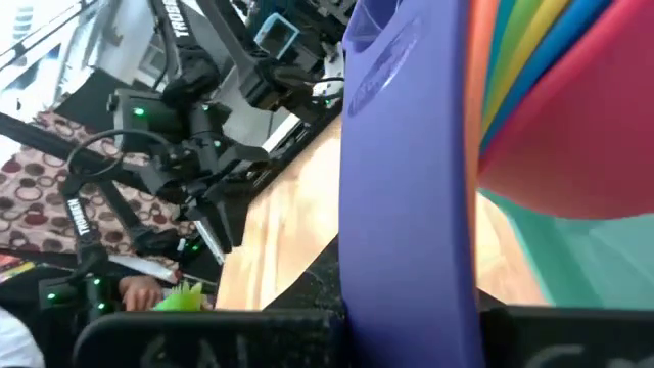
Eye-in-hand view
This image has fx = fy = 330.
<question>does the teal basket at (587, 271) sit further than 10 centimeters away from the lens
(yes/no)</question>
<answer>yes</answer>
<question>Give an estimate of the distance between the surface at (132, 56) and the teal basket at (587, 271). (Unit: centimetres)</question>
<answer>about 425 centimeters</answer>
<question>distance camera the surface at (31, 86)
(Unit: centimetres)</question>
<answer>about 318 centimeters</answer>
<question>How far into the scene is the surface at (132, 56), counting from the camera in centimetres?</question>
<answer>about 351 centimeters</answer>
<question>how far away is the surface at (155, 334) from the camera in this shot
(Unit: centimetres)</question>
<answer>about 3 centimeters</answer>
<question>So how far away from us is the surface at (153, 154) in this picture in centimetres?</question>
<answer>about 40 centimeters</answer>
<question>Let me know the depth of the surface at (295, 295). (Unit: centimetres)</question>
<answer>about 6 centimeters</answer>
